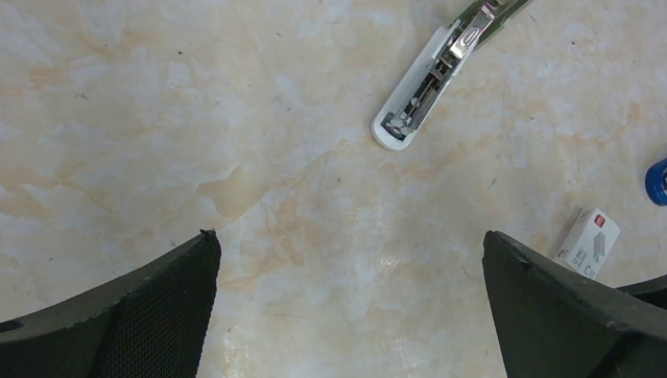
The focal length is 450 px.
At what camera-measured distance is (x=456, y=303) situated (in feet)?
1.046

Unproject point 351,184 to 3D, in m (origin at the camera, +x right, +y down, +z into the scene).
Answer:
(0.012, -0.003, 0.305)

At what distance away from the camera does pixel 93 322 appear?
0.077 m

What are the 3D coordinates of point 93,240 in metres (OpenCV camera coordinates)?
(-0.135, 0.029, 0.259)

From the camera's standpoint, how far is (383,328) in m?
0.302

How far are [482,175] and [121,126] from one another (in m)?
0.247

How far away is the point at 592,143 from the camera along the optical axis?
14.50 inches

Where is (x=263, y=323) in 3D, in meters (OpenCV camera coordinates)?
(-0.043, 0.083, 0.281)

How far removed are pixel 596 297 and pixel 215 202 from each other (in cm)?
22.8

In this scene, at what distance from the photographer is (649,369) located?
0.215 ft

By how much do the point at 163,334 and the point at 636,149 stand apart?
0.417 meters

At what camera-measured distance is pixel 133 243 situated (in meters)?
0.264

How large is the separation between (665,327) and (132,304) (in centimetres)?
9.5

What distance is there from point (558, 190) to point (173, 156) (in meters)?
0.289

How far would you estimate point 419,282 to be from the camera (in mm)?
312

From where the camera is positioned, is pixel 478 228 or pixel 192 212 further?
pixel 478 228

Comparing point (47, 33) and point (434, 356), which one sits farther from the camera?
point (434, 356)

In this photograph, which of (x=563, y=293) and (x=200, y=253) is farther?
(x=200, y=253)

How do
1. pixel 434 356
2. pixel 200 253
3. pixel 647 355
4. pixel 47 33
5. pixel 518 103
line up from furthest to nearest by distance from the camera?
1. pixel 518 103
2. pixel 434 356
3. pixel 47 33
4. pixel 200 253
5. pixel 647 355

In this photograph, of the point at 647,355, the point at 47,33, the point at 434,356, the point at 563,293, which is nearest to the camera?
the point at 647,355

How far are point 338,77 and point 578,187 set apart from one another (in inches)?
8.54

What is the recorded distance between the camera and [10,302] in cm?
24.5

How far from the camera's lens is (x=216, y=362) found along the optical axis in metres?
0.271
